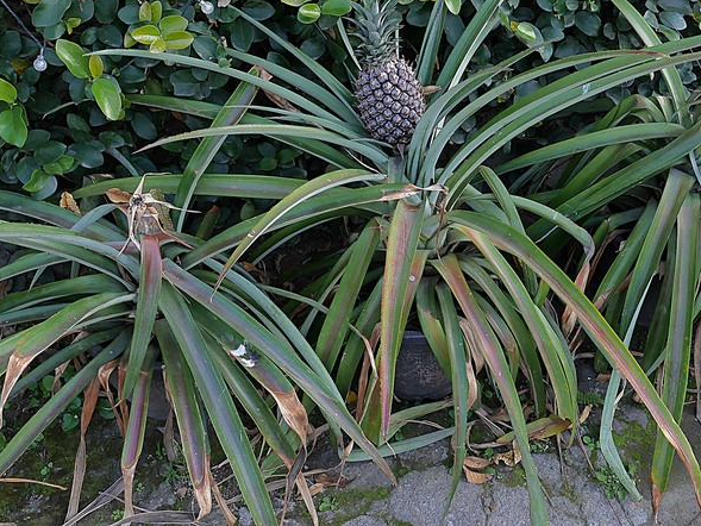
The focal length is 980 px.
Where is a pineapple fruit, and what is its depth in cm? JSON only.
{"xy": [385, 74], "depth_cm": 152.7}
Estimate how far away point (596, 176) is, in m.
1.77
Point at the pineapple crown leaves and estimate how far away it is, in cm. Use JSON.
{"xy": [375, 27], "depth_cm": 155.3}
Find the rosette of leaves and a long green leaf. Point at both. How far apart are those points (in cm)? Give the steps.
Rosette of leaves: at (438, 226), depth ≈ 156.0 cm
Long green leaf: at (677, 332), depth ≈ 155.7 cm
Difference in the image plane ≈ 41.4 cm
Depth difference = 156.0 - 155.7 = 0.3 cm
Total distance = sqrt(difference in the image plane^2 + depth difference^2) = sqrt(41.4^2 + 0.3^2) = 41.4 cm
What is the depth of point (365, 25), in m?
1.55
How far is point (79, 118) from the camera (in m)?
1.68
